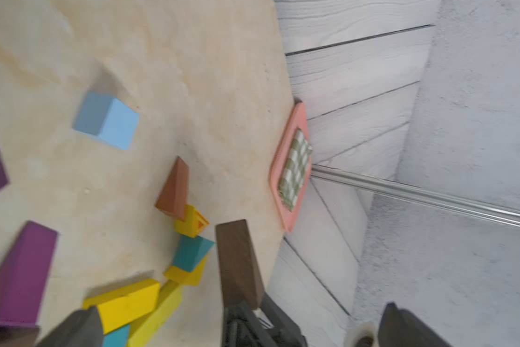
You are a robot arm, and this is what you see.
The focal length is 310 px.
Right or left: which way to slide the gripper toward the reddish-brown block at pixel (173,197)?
Left.

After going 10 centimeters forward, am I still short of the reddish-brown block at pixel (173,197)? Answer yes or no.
Yes.

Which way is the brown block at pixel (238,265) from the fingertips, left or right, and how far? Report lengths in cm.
0.5 centimeters to the right.

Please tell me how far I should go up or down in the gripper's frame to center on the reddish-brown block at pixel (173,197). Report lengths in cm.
11.5 centimeters down.

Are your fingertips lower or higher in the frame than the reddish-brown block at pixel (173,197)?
Lower.

